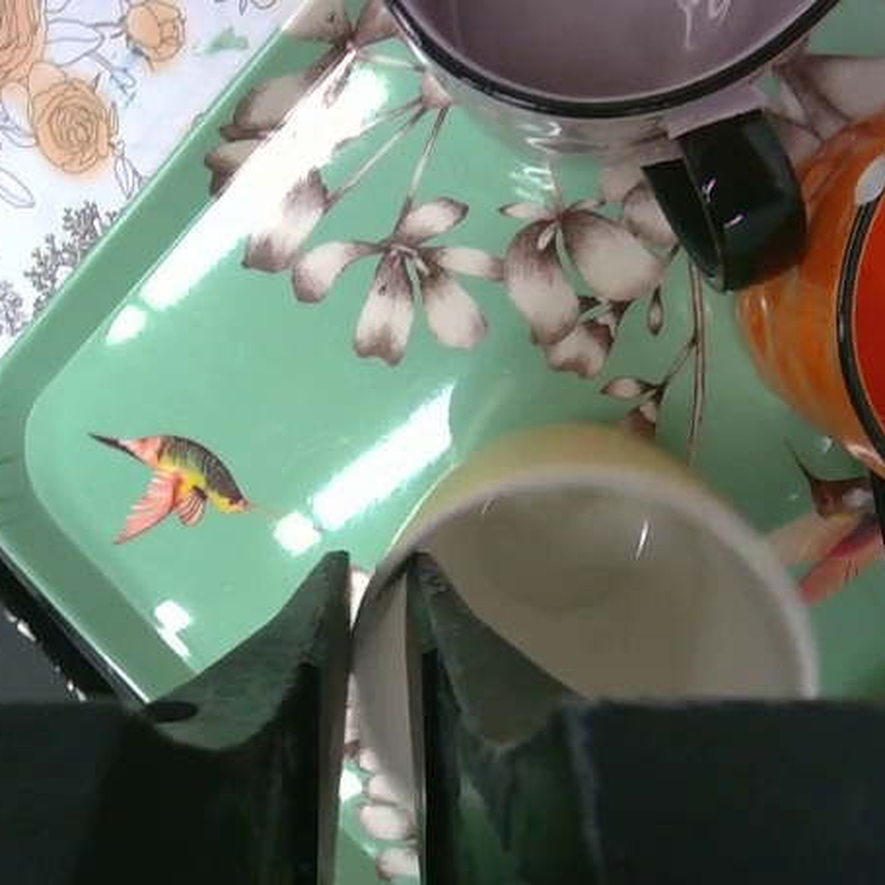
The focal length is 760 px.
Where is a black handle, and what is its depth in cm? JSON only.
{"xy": [732, 199], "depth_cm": 13.4}
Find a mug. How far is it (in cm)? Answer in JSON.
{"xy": [580, 539], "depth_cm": 20.4}
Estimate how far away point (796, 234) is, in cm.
13.5
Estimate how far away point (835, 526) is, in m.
0.216
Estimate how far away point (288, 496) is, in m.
0.249
